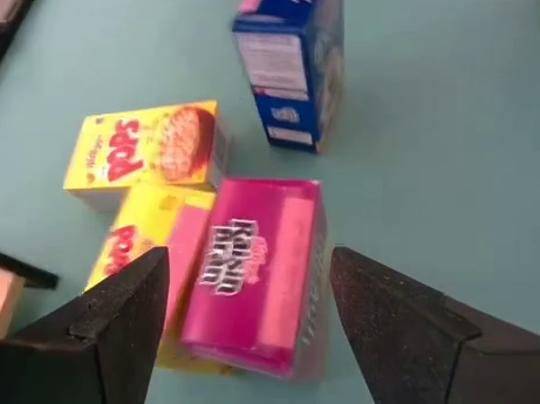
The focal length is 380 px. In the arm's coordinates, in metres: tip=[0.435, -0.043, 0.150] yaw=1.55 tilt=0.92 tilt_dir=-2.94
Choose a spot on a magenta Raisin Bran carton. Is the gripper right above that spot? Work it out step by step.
Magenta Raisin Bran carton: pixel (258, 272)
Where the gripper would land: (268, 291)
Offset right in the picture ≈ -0.003 m
Offset up in the picture ≈ 0.007 m
Picture right, in the arm's axes = (cos(yaw), sin(yaw)) = (cos(1.55), sin(1.55)) = (0.021, 1.000)
Picture up, in the arm's axes = (-sin(yaw), cos(yaw)) = (-1.000, 0.021)
Move = offset right · picture right + offset up · picture up = -0.003 · (0.021, 1.000) + 0.007 · (-1.000, 0.021) = (-0.007, -0.003) m
Target = tip + move = (0.435, -0.043) + (-0.007, -0.003) = (0.428, -0.046) m
Distance to move = √((-0.007)² + (-0.003)²) = 0.008 m
Lined up (within 0.02 m)? 0.008 < 0.02, so yes
